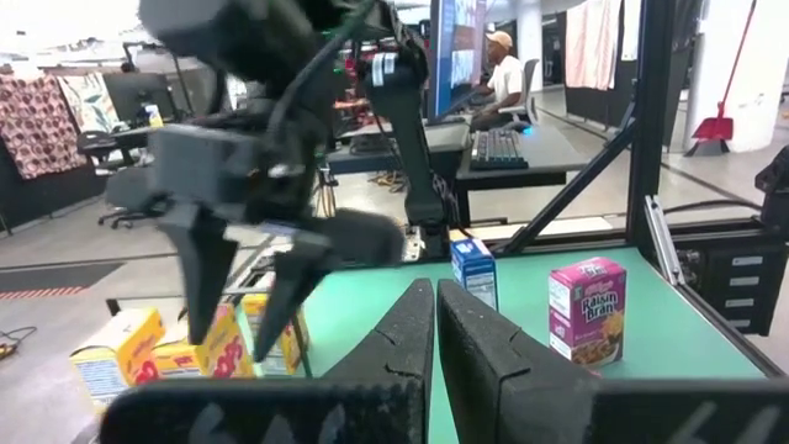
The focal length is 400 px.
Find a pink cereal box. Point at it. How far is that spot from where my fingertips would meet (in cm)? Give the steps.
Where the fingertips would meet: pixel (435, 295), depth ~ 11.0 cm
Pink cereal box: pixel (584, 284), depth ~ 42.9 cm
Ahead = object depth - fingertip depth = 42.9 - 11.0 = 31.9 cm
Right of the fingertips ~ 19.1 cm
Down from the fingertips ~ 4.4 cm
Distance = sqrt(ahead**2 + right**2 + down**2) = sqrt(31.9**2 + 19.1**2 + 4.4**2) = 37.4 cm
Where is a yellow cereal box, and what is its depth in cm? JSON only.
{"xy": [284, 359], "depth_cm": 51.7}
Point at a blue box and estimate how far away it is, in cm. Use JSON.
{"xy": [472, 258], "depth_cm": 51.0}
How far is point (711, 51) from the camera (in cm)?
344.1
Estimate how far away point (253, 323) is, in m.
0.502
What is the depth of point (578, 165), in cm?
106.9
